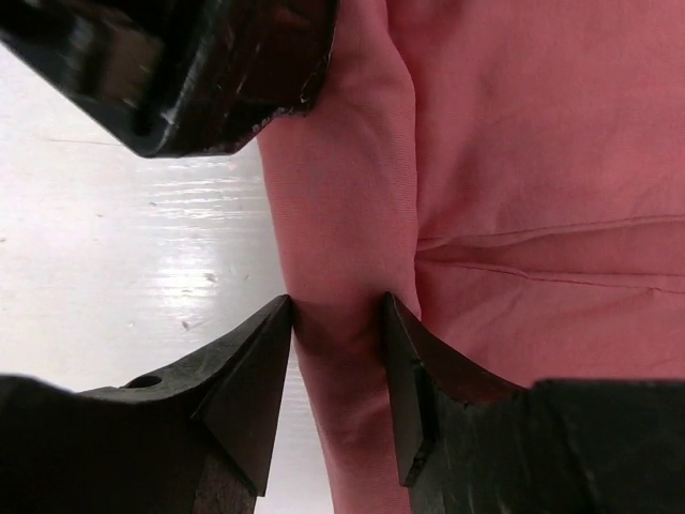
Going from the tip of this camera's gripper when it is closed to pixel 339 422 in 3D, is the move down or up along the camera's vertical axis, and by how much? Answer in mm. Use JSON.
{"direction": "down", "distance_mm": 43}

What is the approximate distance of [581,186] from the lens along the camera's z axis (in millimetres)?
149

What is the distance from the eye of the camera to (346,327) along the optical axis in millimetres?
146

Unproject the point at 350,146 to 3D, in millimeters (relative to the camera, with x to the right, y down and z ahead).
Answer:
(0, -35, 135)

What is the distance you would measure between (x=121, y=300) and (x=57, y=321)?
31 mm

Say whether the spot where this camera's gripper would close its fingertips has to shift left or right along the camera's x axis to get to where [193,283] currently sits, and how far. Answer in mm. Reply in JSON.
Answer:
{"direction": "left", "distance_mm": 59}

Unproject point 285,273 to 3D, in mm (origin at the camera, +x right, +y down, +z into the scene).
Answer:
(-23, 7, 147)

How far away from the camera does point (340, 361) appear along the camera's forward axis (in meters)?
0.149

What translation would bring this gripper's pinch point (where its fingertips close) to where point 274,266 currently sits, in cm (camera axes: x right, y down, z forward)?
(-2.5, -1.4, 1.8)

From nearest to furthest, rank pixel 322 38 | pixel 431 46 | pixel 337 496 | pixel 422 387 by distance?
pixel 422 387
pixel 322 38
pixel 431 46
pixel 337 496

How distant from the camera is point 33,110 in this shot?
0.156 metres

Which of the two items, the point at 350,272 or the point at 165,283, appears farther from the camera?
the point at 165,283

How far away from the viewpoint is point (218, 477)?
7.4cm

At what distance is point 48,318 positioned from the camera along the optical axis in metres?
0.175

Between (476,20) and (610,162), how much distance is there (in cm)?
6.8

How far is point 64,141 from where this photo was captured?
0.519ft

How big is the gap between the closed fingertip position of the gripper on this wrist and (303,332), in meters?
0.015

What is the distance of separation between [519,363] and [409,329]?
77 mm

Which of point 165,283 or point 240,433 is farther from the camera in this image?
point 165,283

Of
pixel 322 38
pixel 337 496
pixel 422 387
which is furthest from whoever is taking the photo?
pixel 337 496

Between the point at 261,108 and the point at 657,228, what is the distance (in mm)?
146

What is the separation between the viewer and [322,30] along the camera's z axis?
0.105m

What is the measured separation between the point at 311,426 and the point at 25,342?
0.421 ft

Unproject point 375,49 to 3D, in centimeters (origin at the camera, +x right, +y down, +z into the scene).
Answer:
(0.7, -6.3, 13.0)

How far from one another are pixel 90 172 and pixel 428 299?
0.454 ft

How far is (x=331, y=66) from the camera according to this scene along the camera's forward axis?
0.130m

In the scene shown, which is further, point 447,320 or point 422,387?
point 447,320
